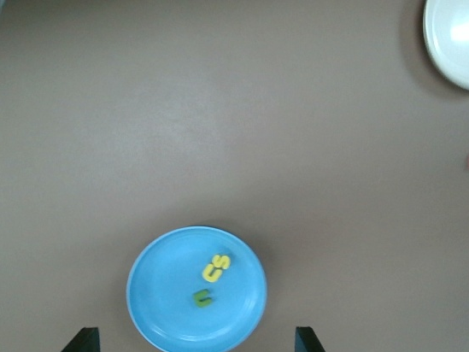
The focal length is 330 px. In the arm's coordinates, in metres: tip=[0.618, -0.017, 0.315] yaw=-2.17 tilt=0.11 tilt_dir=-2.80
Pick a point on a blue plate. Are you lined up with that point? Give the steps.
Blue plate: at (184, 328)
Spot straight below the gripper: (193, 218)
Gap right in the image ~ -0.019 m
Gap up in the image ~ -0.164 m
Image right, in the arm's axes = (cos(yaw), sin(yaw)) = (cos(-2.17), sin(-2.17)) = (-0.564, -0.826)
Image up, in the arm's axes = (-sin(yaw), cos(yaw)) = (0.826, -0.564)
Move = gap right * image right + gap up * image up = -0.019 * (-0.564, -0.826) + (-0.164) * (0.826, -0.564) = (-0.125, 0.108) m
Target = tip + move = (0.618, -0.017) + (-0.125, 0.108) = (0.493, 0.091) m
Distance to move = sqrt((-0.125)**2 + 0.108**2) = 0.165 m
Lined up (within 0.02 m)? 0.165 >= 0.02, so no
